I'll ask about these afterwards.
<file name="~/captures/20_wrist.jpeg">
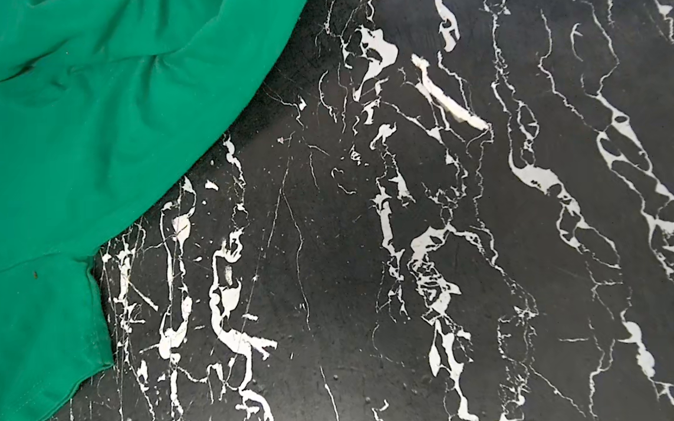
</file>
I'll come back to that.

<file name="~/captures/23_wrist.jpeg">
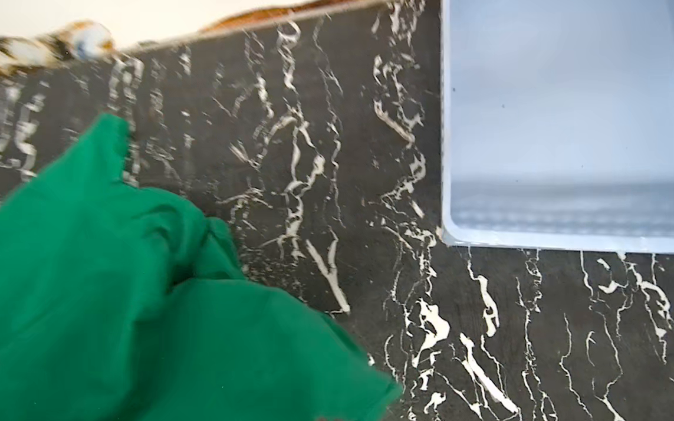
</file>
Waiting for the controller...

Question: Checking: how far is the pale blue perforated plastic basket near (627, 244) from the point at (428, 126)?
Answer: 20.8 cm

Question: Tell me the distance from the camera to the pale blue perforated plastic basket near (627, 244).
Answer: 29.3 cm

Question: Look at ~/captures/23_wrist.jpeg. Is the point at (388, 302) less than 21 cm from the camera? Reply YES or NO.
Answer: NO

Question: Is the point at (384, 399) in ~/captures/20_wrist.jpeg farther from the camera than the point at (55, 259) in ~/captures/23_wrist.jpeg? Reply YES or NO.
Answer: NO

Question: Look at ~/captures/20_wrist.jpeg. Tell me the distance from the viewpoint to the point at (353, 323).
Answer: 25.3 cm

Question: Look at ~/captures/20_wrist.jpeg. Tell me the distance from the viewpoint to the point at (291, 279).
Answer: 26.6 cm

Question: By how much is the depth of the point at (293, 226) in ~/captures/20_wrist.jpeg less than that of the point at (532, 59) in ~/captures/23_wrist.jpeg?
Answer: 15.6 cm

